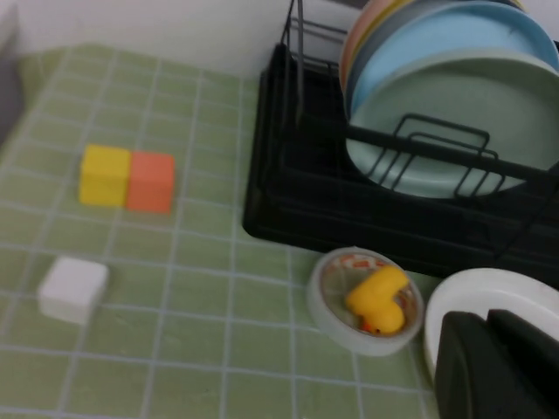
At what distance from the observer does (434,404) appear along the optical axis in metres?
0.40

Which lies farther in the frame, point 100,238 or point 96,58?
point 96,58

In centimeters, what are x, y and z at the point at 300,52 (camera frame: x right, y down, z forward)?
(2.2, -15.0, 48.3)

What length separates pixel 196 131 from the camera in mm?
578

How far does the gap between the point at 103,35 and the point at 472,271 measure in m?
0.52

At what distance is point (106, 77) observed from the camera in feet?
2.00

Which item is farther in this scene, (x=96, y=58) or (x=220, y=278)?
(x=96, y=58)

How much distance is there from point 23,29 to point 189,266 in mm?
427

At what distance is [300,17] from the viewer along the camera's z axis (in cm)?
54.6

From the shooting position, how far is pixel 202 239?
18.19 inches

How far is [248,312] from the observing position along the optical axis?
419 millimetres

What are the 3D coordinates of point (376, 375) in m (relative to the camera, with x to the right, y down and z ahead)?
(0.076, 0.123, 0.408)

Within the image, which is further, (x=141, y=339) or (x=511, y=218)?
(x=511, y=218)

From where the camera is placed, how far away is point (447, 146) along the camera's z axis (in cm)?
50.5

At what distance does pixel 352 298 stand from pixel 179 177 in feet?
0.68

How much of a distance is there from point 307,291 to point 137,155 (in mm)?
189

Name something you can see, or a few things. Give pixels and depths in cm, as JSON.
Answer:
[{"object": "white cube", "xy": [74, 289], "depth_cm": 36.2}]

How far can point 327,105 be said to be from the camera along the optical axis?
25.36 inches
